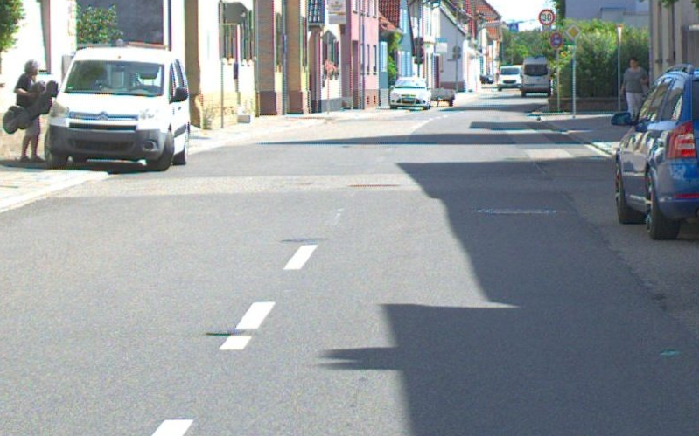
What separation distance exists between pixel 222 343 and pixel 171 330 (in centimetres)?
82

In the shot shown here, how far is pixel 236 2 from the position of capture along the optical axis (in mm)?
77499

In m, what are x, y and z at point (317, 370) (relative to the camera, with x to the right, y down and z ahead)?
(-0.16, 0.73, 14.49)

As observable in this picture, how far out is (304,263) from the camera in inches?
867

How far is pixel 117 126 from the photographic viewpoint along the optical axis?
1667 inches

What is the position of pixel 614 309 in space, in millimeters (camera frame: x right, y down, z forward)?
(1617, 555, 18309)

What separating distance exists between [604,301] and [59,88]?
27.0m

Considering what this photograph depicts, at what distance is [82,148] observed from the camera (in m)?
43.1

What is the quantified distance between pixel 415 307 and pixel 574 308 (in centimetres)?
98

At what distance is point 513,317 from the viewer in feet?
57.6

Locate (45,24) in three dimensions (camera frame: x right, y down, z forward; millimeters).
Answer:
(-4528, -2878, 44728)

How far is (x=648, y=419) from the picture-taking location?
1286cm

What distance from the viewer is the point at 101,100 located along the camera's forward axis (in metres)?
43.0

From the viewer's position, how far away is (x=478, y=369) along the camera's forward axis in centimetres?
1461

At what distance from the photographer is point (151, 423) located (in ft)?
41.2
